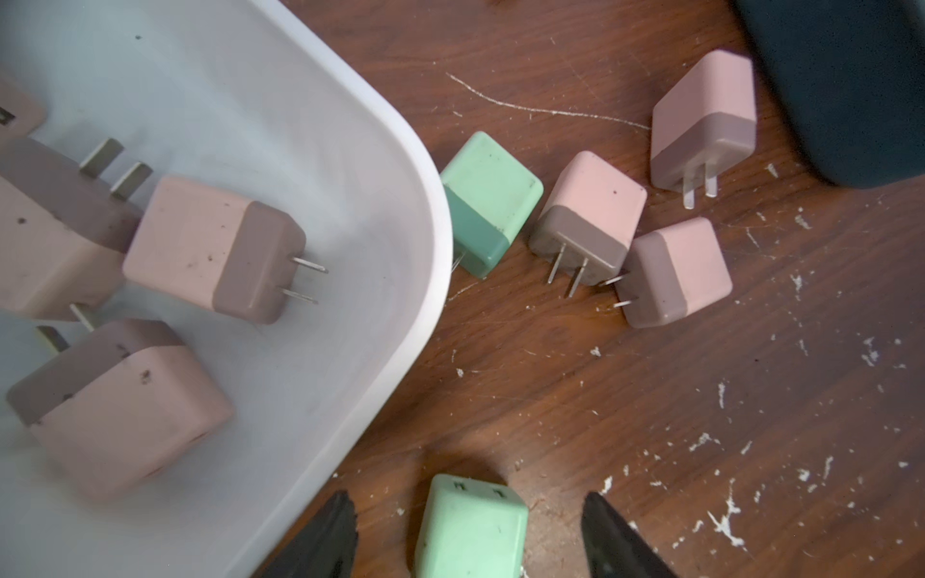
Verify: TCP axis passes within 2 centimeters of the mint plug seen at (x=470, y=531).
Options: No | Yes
No
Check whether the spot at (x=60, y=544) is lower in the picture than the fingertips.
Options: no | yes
yes
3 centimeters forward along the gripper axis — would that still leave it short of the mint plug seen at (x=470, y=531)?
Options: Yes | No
No
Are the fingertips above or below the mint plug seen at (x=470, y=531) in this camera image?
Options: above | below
above
